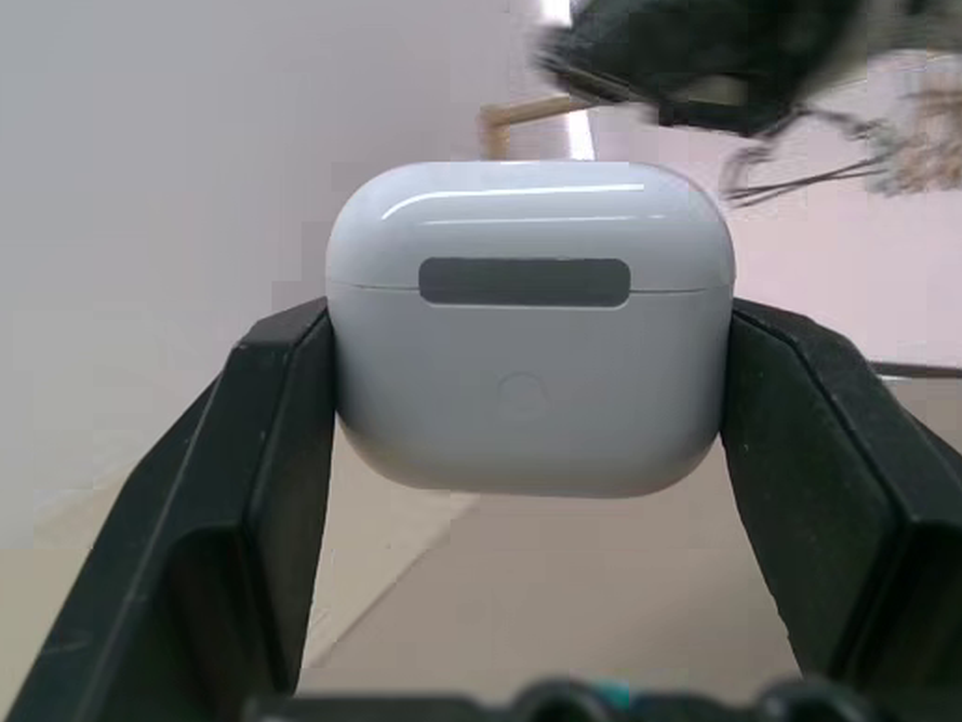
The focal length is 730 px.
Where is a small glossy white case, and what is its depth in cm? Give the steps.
Pixel: (531, 313)
Edges: (335, 329), (726, 329)
Size in pixels = 726 - 335 = 391 px
Actual size ~ 4.7 cm
Depth = focal length * actual size / size in pixels = 730 * 4.7 / 391 = 8.8 cm
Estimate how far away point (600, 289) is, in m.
0.08
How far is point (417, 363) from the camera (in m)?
0.09
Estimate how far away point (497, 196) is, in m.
0.09
